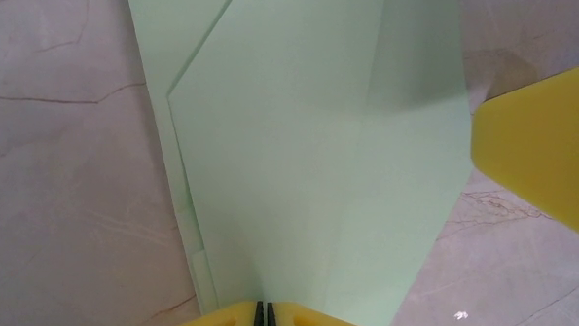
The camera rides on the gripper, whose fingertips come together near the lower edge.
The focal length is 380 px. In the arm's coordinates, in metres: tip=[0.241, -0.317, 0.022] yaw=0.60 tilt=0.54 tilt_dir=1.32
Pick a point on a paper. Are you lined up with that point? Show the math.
Paper: pixel (318, 109)
Spot straight below the gripper: (255, 310)
Error right in the image ≈ 0.017 m
Error up in the image ≈ 0.051 m
Image right, in the arm's axes = (cos(yaw), sin(yaw)) = (cos(0.60), sin(0.60)) = (0.825, 0.565)
Image up, in the arm's axes = (-sin(yaw), cos(yaw)) = (-0.565, 0.825)
Move = error right × image right + error up × image up = 0.017 × (0.825, 0.565) + 0.051 × (-0.565, 0.825) = (-0.015, 0.052) m
Goal = tip + move = (0.241, -0.317) + (-0.015, 0.052) = (0.226, -0.265) m
Length of the move = √((-0.015)² + 0.052²) = 0.054 m
Lined up (within 0.02 m)? 0.054 ≥ 0.02, so no
